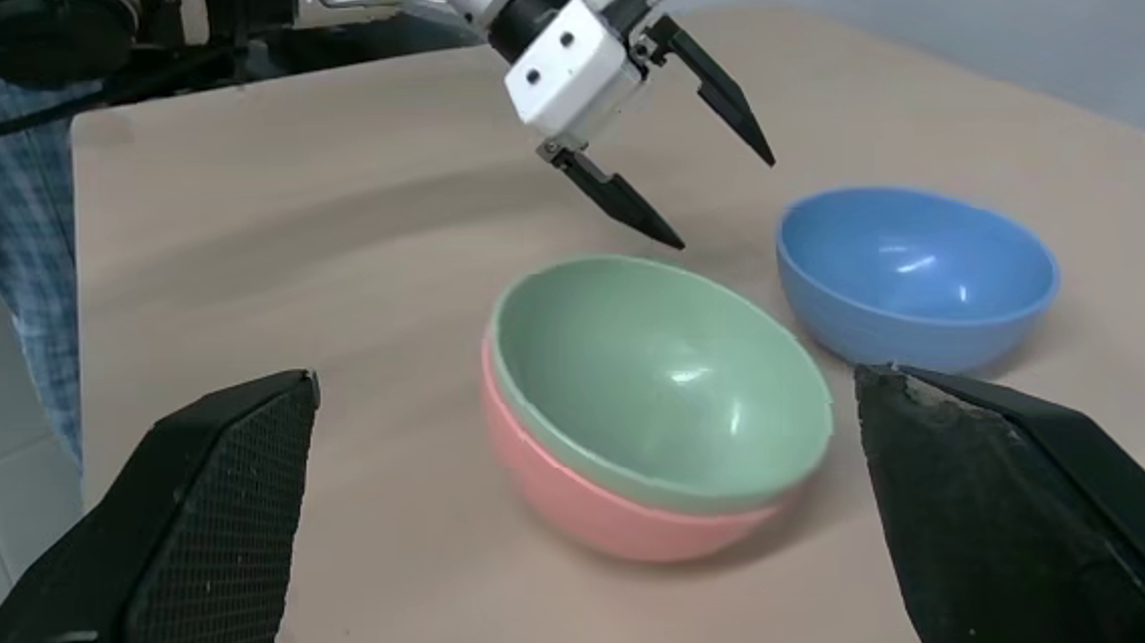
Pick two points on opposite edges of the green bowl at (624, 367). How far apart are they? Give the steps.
Physical span ≈ 13.1 cm
Endpoints: (499, 305), (816, 463)
Span in pixels = √((816 − 499)² + (463 − 305)²) = 354 px
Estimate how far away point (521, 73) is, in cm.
34.4
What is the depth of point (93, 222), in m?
0.531
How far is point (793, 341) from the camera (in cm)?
32.2
